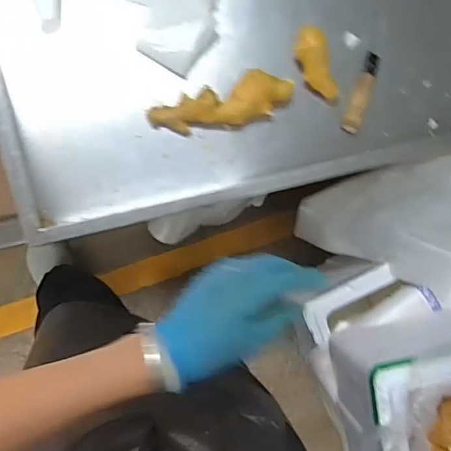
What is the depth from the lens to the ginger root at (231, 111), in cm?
61.1
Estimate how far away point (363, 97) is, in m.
0.638
